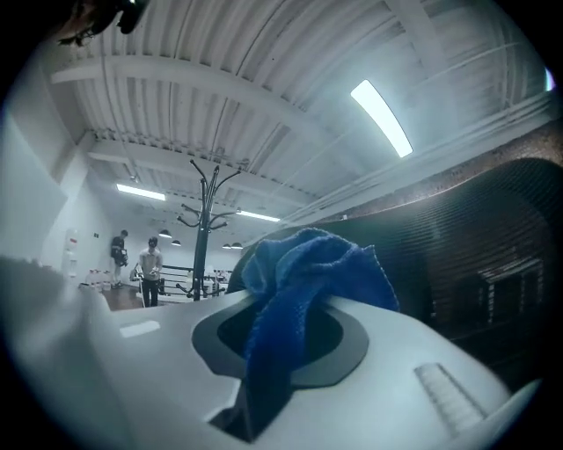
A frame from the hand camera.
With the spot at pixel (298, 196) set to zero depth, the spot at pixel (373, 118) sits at -2.3 m.
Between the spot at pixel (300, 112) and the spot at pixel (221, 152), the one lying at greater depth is the spot at pixel (221, 152).
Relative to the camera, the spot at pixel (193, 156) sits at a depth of 2.0 m.
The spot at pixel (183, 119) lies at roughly 1.3 m from the camera.
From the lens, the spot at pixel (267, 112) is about 1.2 m away.
